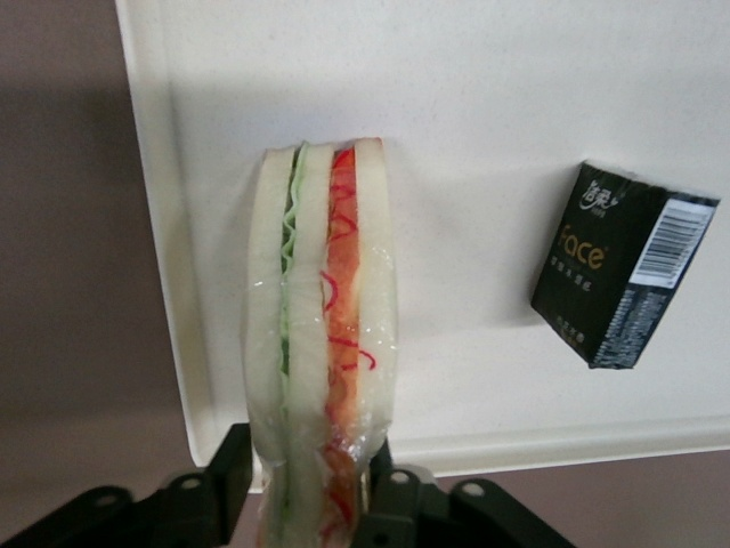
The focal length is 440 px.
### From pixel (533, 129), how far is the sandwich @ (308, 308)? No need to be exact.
0.13 m

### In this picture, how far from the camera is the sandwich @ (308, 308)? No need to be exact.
0.13 m

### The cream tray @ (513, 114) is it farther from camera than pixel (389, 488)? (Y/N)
Y

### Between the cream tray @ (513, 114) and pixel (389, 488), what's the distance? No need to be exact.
0.15 m

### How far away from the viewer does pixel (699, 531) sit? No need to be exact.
0.34 m

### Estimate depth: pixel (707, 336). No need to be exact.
0.25 m

